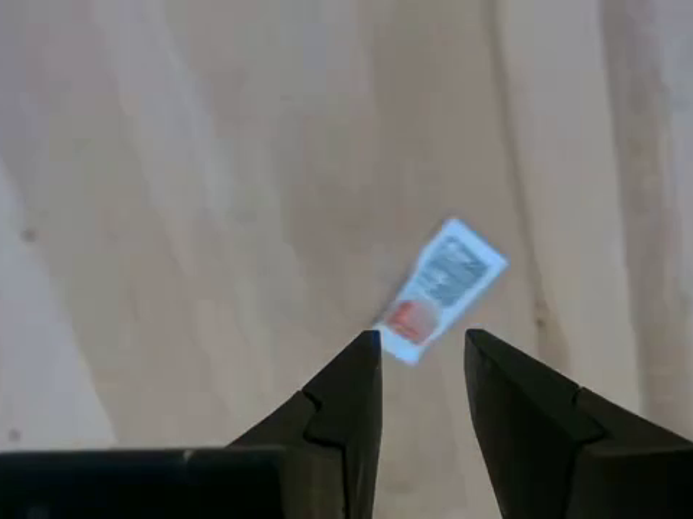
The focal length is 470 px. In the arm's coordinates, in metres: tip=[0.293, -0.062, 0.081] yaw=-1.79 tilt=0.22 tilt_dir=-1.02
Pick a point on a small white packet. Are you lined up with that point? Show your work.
Small white packet: at (461, 264)
Spot straight below the gripper: (369, 270)
Gap right in the picture ≈ 0.039 m
Gap up in the picture ≈ 0.001 m
Picture right, in the arm's axes = (cos(yaw), sin(yaw)) = (cos(-1.79), sin(-1.79)) = (-0.217, -0.976)
Picture up, in the arm's axes = (-sin(yaw), cos(yaw)) = (0.976, -0.217)
Move = gap right × picture right + gap up × picture up = 0.039 × (-0.217, -0.976) + 0.001 × (0.976, -0.217) = (-0.007, -0.038) m
Goal = tip + move = (0.293, -0.062) + (-0.007, -0.038) = (0.286, -0.100) m
Length of the move = √((-0.007)² + (-0.038)²) = 0.039 m
Lined up (within 0.02 m)? 0.039 ≥ 0.02, so no
